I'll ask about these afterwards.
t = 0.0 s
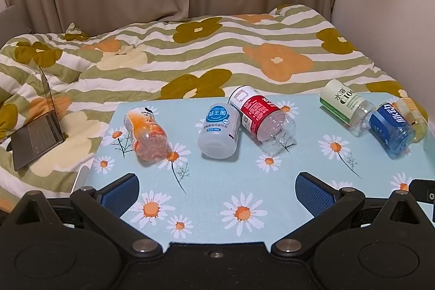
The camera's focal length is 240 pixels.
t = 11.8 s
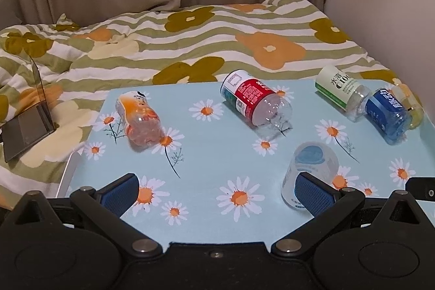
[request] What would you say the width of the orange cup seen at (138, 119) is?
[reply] 5.5 cm
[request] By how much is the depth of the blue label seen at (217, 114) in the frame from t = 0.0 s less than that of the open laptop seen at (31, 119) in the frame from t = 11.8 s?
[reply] 31.5 cm
